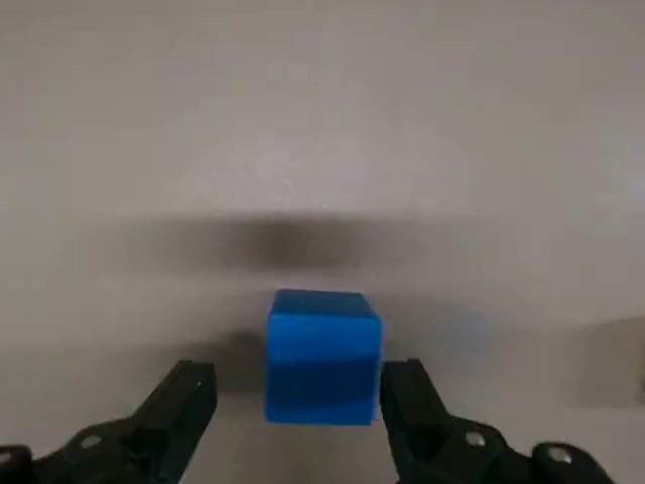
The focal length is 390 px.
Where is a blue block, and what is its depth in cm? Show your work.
Position in the image: (324, 338)
Endpoints: (267, 355), (380, 359)
Apparent size = √((380 - 267)² + (359 - 355)²) = 113 px
Physical size ≈ 4.7 cm
Distance = focal length × physical size / apparent size = 390 × 4.7 / 113 = 16.2 cm
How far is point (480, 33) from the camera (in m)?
0.20
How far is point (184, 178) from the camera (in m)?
0.20
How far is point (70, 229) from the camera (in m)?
0.20
